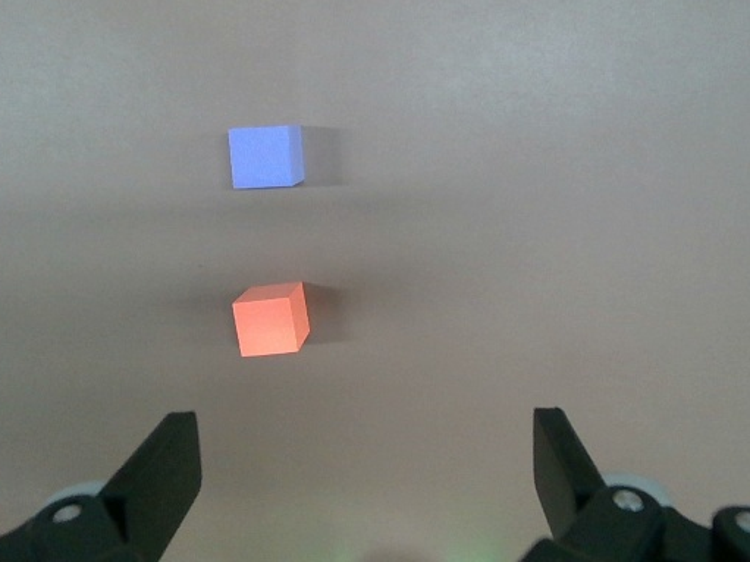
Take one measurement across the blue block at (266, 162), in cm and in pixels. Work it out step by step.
True size: about 5.9 cm
Endpoints: (265, 126), (268, 186)
Apparent size = sqrt((268 - 265)^2 + (186 - 126)^2) = 60 px
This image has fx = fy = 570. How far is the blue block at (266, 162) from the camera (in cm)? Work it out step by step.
Depth = focal length * true size / apparent size = 570 * 5.9 / 60 = 56.0 cm
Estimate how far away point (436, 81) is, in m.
0.604
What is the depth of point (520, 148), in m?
0.612
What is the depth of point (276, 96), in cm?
61.5
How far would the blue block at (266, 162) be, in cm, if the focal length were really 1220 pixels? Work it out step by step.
Depth = focal length * true size / apparent size = 1220 * 5.9 / 60 = 120.0 cm
